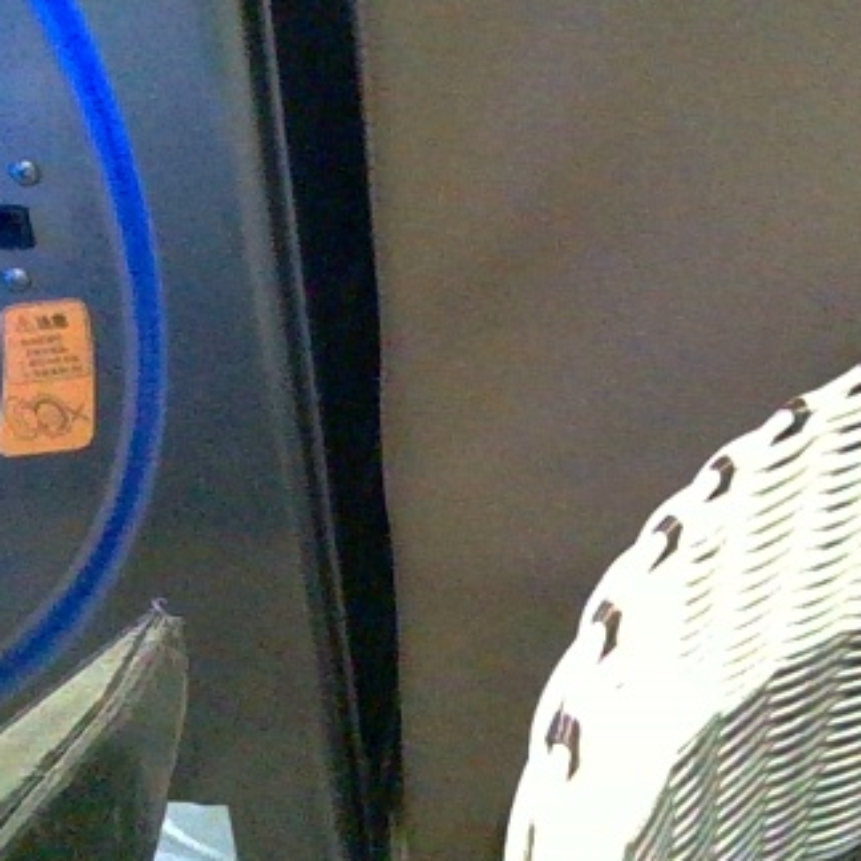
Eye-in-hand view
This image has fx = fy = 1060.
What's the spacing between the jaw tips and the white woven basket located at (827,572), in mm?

263

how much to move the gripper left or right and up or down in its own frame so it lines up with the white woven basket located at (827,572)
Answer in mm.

right: 95, down: 152

